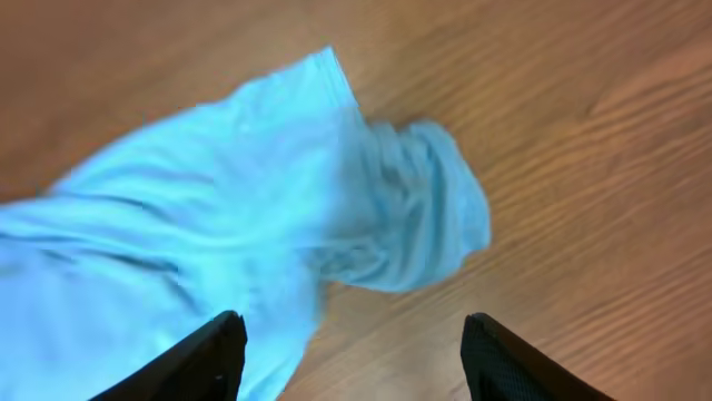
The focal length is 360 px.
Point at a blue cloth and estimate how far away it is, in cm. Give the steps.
Pixel: (263, 198)
Edges: (147, 127), (288, 378)
Apparent span = sqrt((288 - 147)^2 + (378 - 127)^2) = 288 px
True span: about 25.2 cm
Depth = focal length * true span / apparent span = 360 * 25.2 / 288 = 31.5 cm
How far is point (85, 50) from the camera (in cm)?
29.3
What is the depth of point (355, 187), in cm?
30.8
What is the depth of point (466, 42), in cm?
29.4
